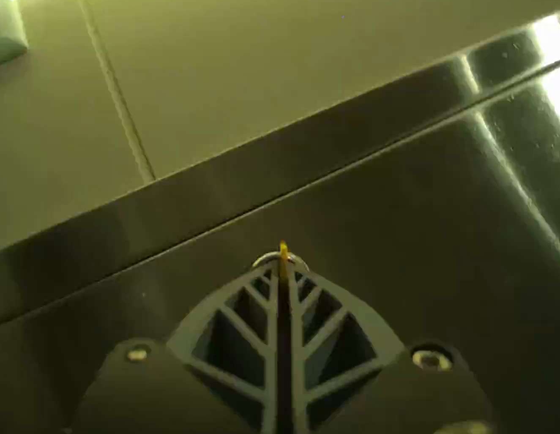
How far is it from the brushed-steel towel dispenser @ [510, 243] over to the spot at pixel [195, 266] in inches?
4.5 inches
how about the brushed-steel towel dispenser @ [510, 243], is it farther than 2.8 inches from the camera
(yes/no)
yes
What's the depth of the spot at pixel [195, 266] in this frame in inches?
5.6 inches
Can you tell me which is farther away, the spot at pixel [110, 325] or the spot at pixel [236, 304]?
the spot at pixel [110, 325]
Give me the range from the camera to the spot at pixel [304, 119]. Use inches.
6.3 inches
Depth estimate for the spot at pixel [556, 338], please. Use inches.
5.4 inches
